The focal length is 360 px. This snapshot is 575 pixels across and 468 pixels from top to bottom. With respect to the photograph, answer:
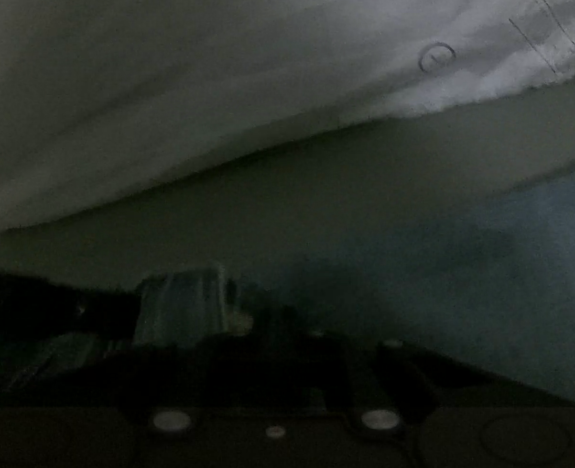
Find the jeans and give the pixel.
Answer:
[186, 300]

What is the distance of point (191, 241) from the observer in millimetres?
241

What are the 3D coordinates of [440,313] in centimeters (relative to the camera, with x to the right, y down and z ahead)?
(7.1, 3.7, 15.0)

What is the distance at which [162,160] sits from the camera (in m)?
0.263

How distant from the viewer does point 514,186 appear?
0.189 meters

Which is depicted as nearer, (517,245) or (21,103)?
(517,245)

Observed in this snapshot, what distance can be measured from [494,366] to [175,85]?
248 mm

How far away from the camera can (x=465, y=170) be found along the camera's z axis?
0.696 ft

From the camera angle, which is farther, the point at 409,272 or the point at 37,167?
the point at 37,167

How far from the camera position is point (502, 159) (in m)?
0.208

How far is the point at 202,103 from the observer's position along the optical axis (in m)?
0.234

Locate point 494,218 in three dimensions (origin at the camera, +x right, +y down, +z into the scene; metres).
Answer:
(0.117, -0.008, 0.178)

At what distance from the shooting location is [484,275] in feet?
0.512

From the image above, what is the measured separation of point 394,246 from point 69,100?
24.9cm

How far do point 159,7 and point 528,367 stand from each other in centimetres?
28.0

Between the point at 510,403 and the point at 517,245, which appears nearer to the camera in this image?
the point at 510,403

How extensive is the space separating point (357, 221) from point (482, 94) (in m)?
0.157

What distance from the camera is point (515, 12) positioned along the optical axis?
189 millimetres
